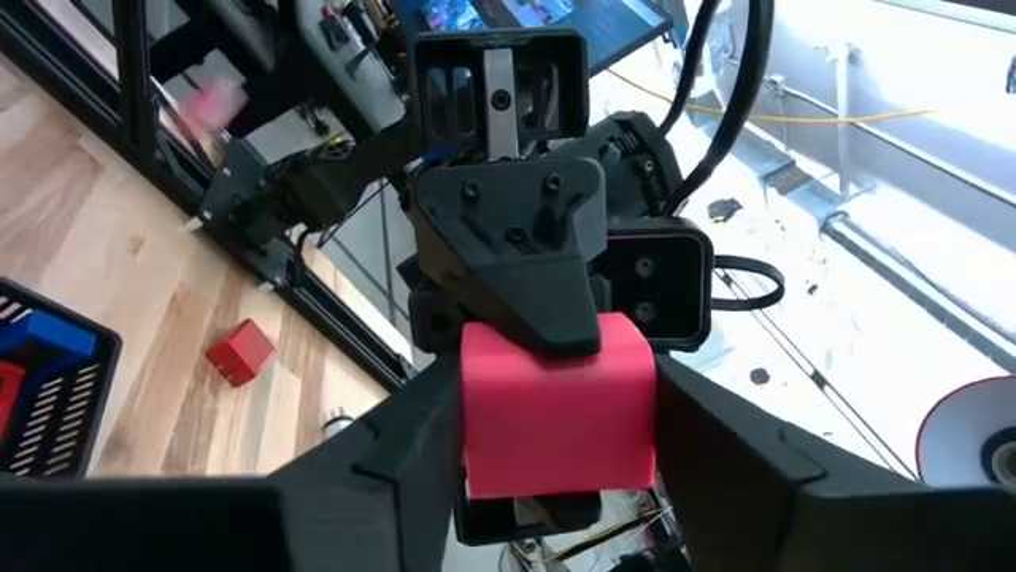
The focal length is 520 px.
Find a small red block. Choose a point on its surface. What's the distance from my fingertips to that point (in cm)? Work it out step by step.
Where the fingertips would meet: at (557, 377), depth ≈ 10.9 cm
Small red block: at (559, 415), depth ≈ 9.3 cm
Ahead = object depth − fingertip depth = 9.3 − 10.9 = -1.6 cm
Right of the fingertips ≈ -0.1 cm
Down from the fingertips ≈ 0.4 cm
Total distance = √(ahead² + right² + down²) = √((-1.6)² + (-0.1)² + 0.4²) = 1.7 cm
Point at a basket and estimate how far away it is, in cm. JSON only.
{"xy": [48, 442], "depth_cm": 28.9}
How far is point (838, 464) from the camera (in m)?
0.062
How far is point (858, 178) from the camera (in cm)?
341.7
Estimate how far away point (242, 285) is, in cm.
58.6
